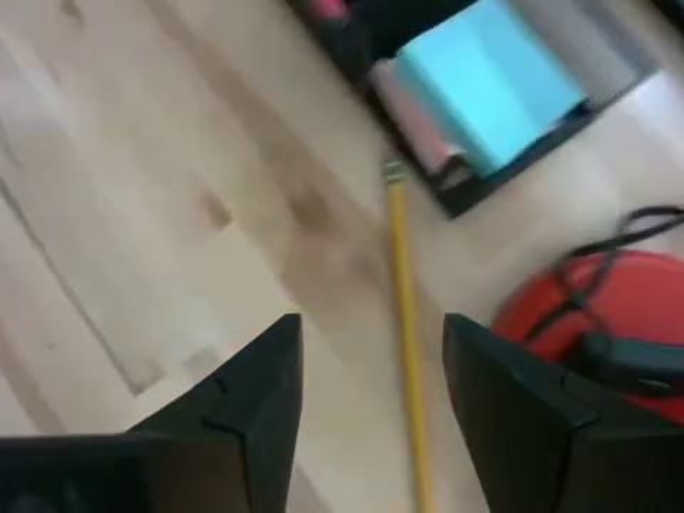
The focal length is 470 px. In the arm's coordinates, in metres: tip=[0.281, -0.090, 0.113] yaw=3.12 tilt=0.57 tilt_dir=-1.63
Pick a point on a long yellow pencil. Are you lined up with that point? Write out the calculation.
Long yellow pencil: at (405, 335)
Where the gripper would land: (355, 342)
Offset right in the image ≈ 0.025 m
Offset up in the image ≈ 0.004 m
Image right, in the arm's axes = (cos(yaw), sin(yaw)) = (cos(3.12), sin(3.12)) = (-1.000, 0.022)
Image up, in the arm's axes = (-sin(yaw), cos(yaw)) = (-0.022, -1.000)
Move = offset right × image right + offset up × image up = 0.025 × (-1.000, 0.022) + 0.004 × (-0.022, -1.000) = (-0.025, -0.003) m
New position = tip + move = (0.281, -0.090) + (-0.025, -0.003) = (0.256, -0.093) m
Length of the move = √((-0.025)² + (-0.003)²) = 0.025 m
Lined up (within 0.02 m)? 0.025 ≥ 0.02, so no
